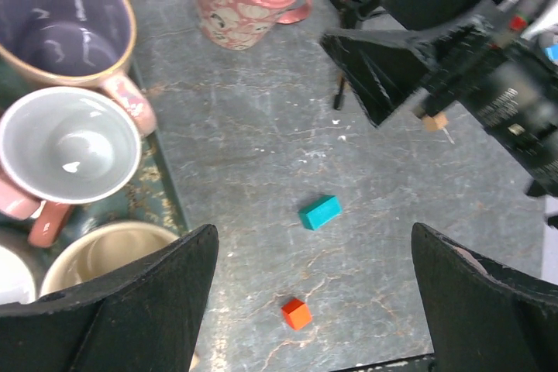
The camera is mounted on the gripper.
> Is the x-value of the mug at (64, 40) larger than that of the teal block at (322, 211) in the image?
no
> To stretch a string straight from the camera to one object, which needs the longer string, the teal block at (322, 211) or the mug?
the teal block
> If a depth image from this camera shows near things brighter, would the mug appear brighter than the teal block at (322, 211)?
yes
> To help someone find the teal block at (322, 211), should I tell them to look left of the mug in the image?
no
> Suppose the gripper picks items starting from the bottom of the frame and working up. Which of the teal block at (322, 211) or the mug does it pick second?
the mug
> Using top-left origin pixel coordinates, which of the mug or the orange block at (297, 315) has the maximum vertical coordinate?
the orange block
